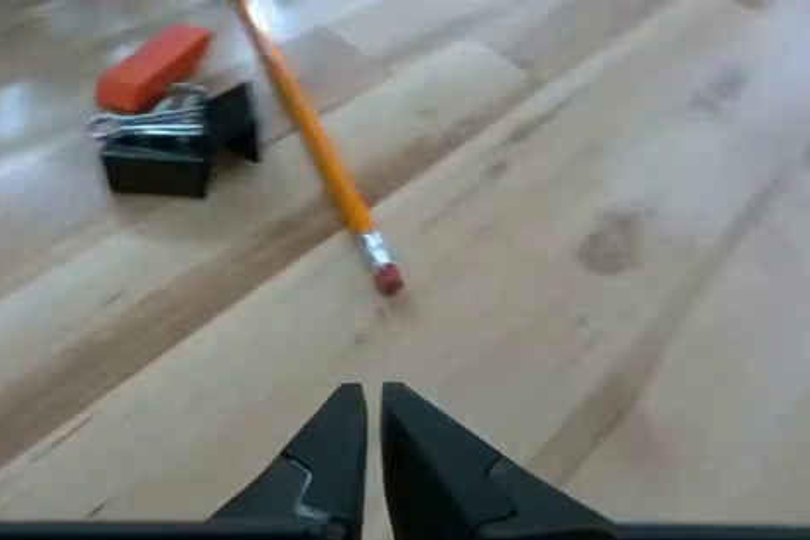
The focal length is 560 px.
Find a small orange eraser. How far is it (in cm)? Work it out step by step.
Position in the image: (150, 64)
Edge pixels: (138, 48), (168, 89)
Size in the image = sqrt((168 - 138)**2 + (89 - 48)**2) = 51 px
True size ~ 1.9 cm
Depth = focal length * true size / size in the image = 560 * 1.9 / 51 = 20.9 cm
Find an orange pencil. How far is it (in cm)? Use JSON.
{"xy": [314, 147], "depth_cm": 18.4}
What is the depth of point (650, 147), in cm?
20.7
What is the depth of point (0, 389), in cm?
13.4
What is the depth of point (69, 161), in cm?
17.5
